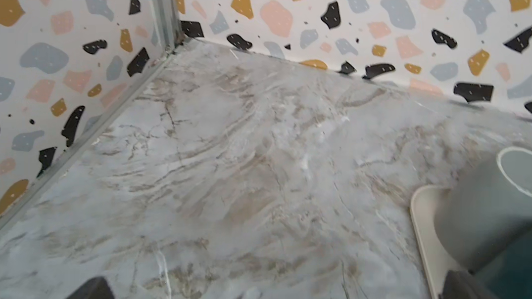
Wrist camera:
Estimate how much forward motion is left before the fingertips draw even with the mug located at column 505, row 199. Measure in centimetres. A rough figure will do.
15

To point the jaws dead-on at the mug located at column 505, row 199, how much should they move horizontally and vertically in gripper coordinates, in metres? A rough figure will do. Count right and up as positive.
(0.18, -0.10)

